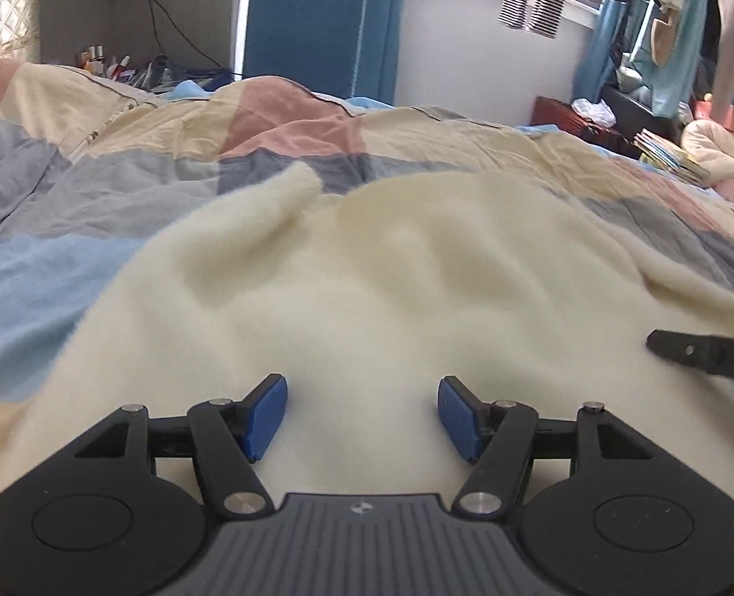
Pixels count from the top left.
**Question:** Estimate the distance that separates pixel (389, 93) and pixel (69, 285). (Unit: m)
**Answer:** Roughly 2.034 metres.

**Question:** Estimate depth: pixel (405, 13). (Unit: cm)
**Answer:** It's about 168.5 centimetres away.

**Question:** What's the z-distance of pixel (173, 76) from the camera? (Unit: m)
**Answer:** About 0.968 metres from the camera.

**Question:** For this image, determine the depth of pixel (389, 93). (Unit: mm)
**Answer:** Depth: 1926 millimetres.

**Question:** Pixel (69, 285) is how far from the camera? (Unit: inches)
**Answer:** Approximately 9.0 inches.

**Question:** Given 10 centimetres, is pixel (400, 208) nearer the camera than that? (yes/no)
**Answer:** No

